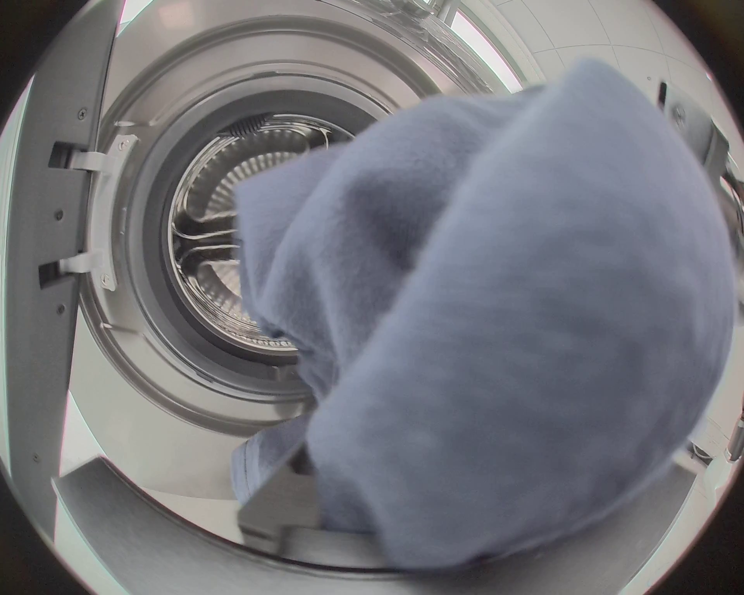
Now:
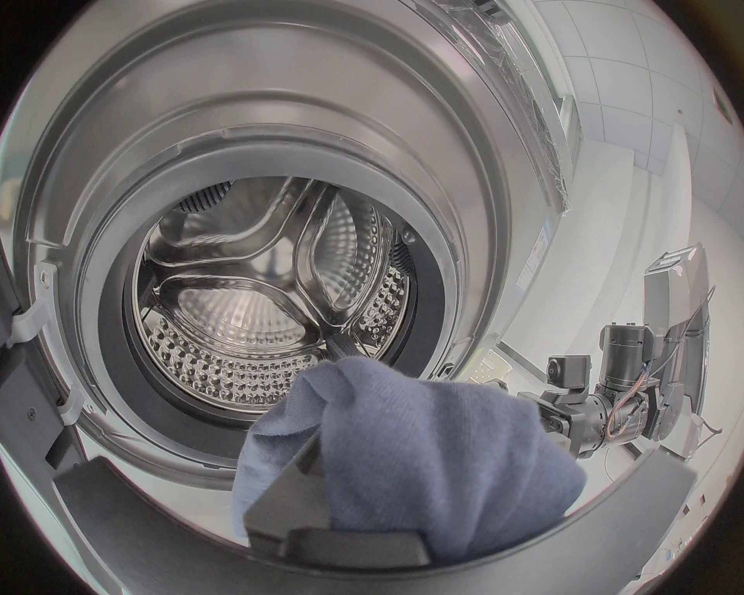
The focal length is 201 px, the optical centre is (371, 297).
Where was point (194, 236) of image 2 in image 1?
[215, 213]
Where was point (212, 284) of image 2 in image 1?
[231, 254]
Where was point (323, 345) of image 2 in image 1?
hidden
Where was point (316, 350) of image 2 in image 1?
hidden
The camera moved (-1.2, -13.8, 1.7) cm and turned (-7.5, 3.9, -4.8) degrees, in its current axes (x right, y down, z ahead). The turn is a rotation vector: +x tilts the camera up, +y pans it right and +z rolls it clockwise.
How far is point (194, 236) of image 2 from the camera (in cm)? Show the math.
Match in image 1: (215, 213)
Lens distortion: too large to triangulate
Depth ≈ 27.1 cm
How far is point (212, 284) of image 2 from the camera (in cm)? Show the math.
Match in image 1: (231, 254)
Lens distortion: too large to triangulate
Depth ≈ 31.9 cm
